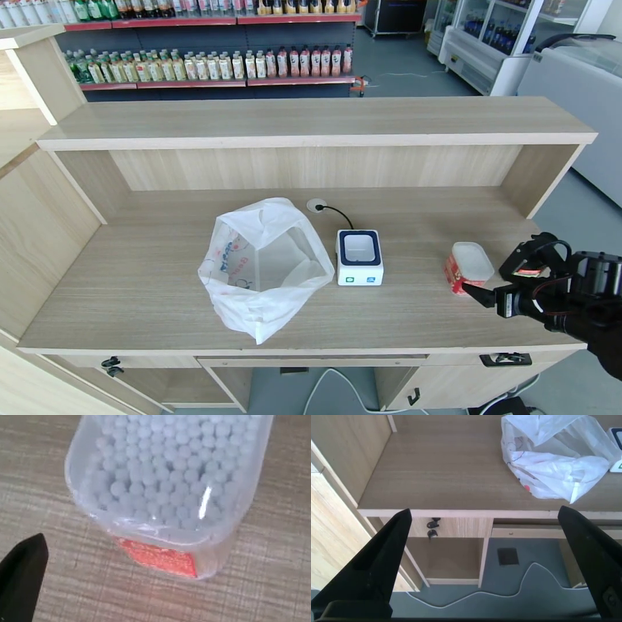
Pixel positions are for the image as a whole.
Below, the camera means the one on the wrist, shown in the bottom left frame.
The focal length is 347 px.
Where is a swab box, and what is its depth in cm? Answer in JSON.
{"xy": [175, 476], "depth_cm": 10.8}
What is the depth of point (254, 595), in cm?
16.8
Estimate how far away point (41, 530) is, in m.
0.188
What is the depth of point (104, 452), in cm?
11.2
